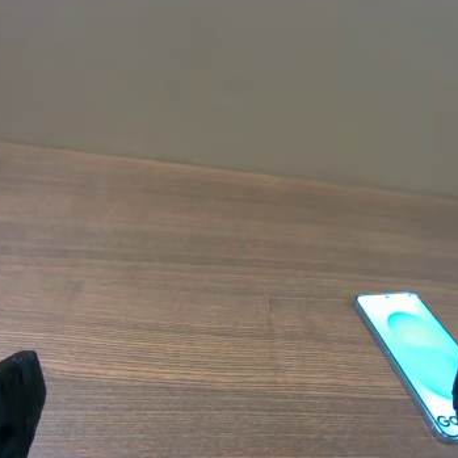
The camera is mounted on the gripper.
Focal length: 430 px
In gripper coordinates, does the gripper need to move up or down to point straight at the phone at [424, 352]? down
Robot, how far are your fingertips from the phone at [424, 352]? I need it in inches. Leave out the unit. 11.9
